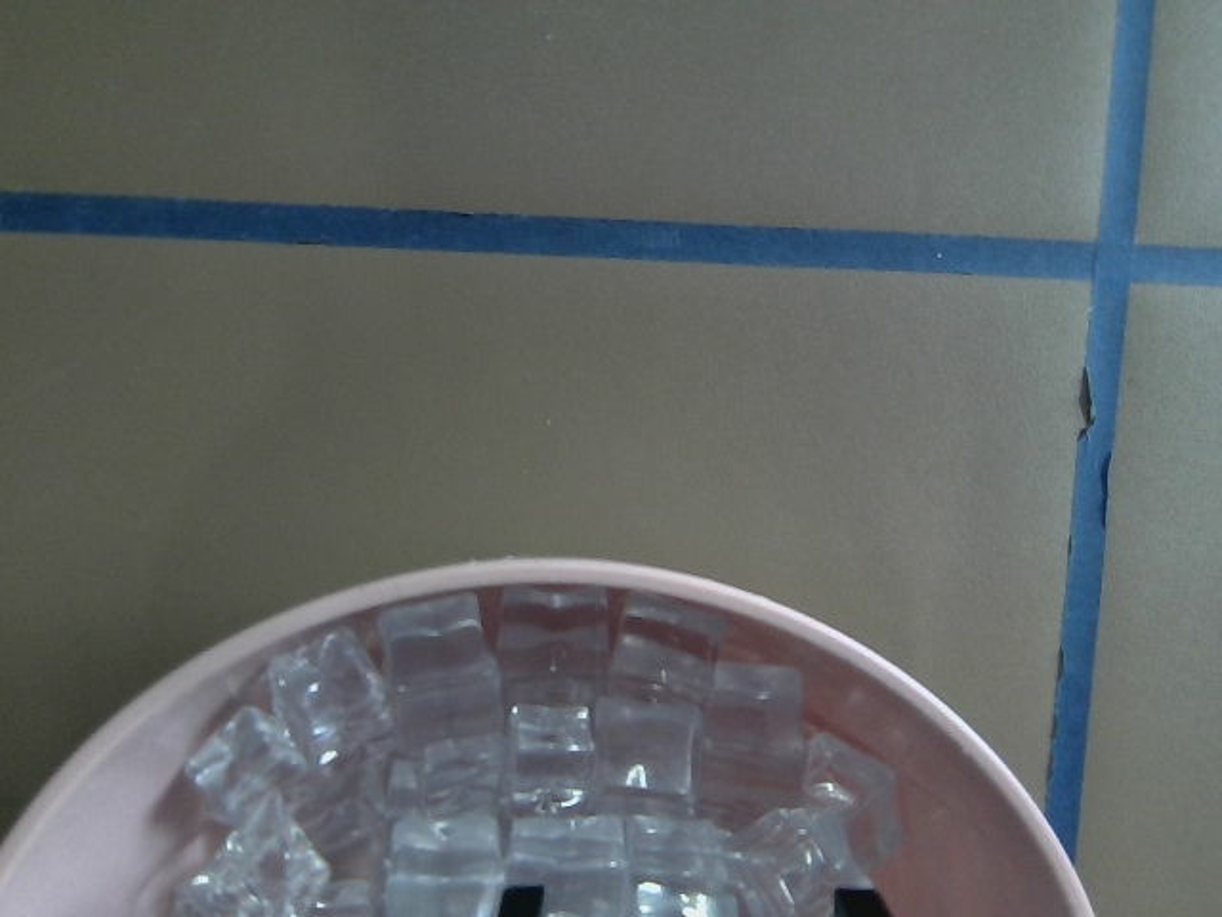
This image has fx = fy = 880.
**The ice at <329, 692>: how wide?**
Approximately 2.1 cm.

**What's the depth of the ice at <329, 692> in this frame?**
Somewhere near 18.1 cm.

